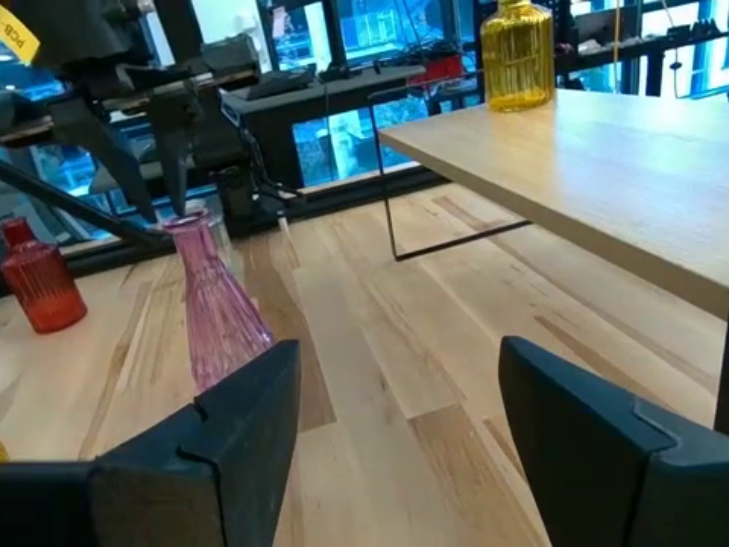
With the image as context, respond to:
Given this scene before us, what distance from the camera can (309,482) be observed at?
0.298m

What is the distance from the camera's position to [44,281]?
20.85 inches

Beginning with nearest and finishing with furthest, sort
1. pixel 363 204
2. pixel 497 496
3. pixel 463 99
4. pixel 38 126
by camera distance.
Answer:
1. pixel 497 496
2. pixel 38 126
3. pixel 363 204
4. pixel 463 99

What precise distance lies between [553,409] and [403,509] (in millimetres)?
218

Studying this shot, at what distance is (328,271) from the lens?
1.865ft

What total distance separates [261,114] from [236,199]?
43.2cm

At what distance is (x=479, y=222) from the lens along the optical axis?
0.615m

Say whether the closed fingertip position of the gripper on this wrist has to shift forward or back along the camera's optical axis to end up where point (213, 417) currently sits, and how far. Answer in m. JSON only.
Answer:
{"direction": "back", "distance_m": 0.041}

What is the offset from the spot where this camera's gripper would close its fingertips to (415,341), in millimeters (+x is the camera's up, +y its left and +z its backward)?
(-38, -34, -303)

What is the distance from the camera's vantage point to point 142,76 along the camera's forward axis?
0.307 meters

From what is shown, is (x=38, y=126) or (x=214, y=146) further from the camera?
(x=214, y=146)

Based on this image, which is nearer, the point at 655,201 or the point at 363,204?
the point at 655,201

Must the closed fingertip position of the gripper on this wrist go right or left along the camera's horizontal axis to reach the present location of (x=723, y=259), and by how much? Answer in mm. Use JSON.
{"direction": "right", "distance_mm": 111}

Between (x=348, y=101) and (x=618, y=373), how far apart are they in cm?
94.1

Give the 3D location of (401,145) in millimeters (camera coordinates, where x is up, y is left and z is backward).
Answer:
(108, -31, -417)

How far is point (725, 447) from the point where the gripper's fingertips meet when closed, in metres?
0.060

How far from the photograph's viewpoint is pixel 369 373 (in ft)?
1.263

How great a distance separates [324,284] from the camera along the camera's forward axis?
0.538 m

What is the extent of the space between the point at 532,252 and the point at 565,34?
2329mm

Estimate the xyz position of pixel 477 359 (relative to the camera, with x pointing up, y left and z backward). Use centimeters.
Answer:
(-6.5, -8.6, -37.5)

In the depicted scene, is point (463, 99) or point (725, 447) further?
point (463, 99)

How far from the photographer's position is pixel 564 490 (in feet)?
0.258

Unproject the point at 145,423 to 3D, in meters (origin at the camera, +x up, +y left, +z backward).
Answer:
(-0.115, 0.169, -0.375)

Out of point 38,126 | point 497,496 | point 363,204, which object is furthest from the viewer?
point 363,204

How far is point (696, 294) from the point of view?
0.159 m

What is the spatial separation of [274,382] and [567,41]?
2787 millimetres

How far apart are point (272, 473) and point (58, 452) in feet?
1.198
